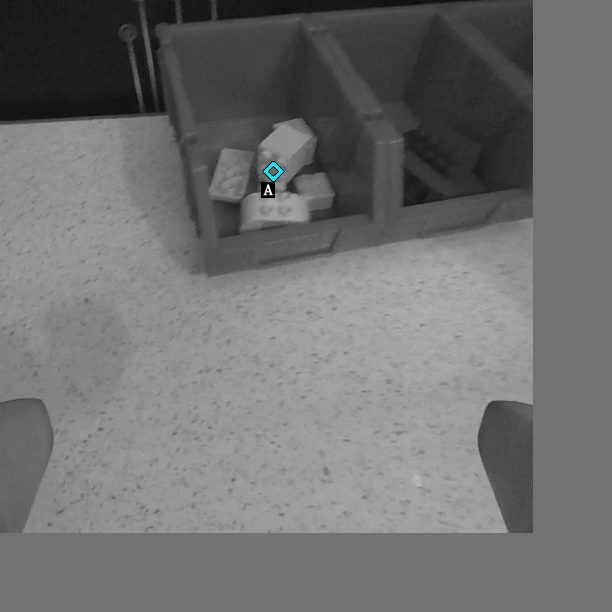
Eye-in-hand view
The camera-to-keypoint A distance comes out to 40cm.
